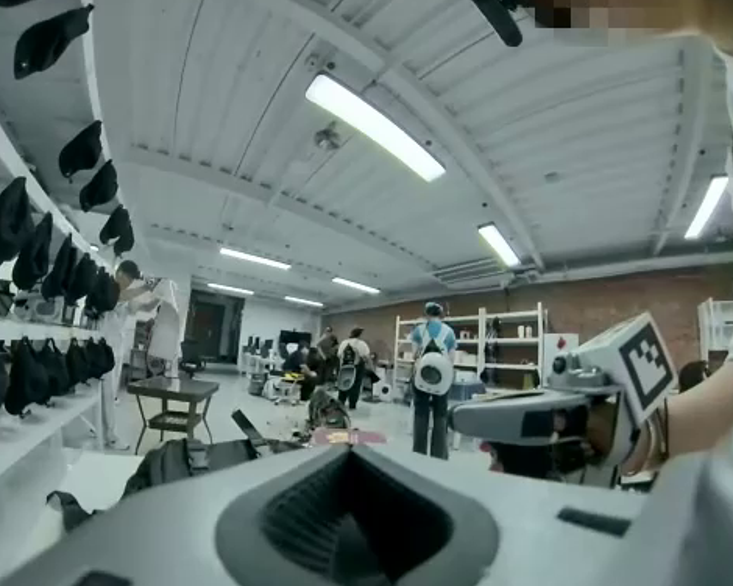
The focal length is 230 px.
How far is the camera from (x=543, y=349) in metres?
3.015

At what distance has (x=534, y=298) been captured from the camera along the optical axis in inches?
143.66

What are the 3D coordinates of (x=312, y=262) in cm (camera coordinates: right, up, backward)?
(-107.3, 62.5, -467.0)

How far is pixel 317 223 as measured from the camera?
2.996m

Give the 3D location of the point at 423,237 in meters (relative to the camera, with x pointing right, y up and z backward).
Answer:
(0.879, 0.866, -3.619)

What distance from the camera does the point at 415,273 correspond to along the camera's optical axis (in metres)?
4.720

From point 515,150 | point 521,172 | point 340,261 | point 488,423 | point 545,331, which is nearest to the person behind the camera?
point 488,423

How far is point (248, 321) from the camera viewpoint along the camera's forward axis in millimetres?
4703

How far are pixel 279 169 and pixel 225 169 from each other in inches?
24.53

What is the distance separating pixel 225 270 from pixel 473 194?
15.862ft

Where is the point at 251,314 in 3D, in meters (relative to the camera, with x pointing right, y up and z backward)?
(-2.487, -0.417, -4.759)

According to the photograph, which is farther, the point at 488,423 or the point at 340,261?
the point at 340,261

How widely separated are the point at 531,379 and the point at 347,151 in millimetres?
3859

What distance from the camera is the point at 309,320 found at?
5379 mm

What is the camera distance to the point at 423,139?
1.905 m

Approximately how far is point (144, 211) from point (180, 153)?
1.660m

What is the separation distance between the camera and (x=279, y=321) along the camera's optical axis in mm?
5014

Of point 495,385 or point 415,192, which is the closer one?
point 415,192

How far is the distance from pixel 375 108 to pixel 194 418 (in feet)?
8.121

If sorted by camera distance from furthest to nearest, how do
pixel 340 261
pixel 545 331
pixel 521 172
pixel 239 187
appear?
pixel 340 261, pixel 545 331, pixel 239 187, pixel 521 172

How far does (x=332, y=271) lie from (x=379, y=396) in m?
2.818

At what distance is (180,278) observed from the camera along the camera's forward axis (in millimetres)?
4135

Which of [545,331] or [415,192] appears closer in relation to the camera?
[415,192]
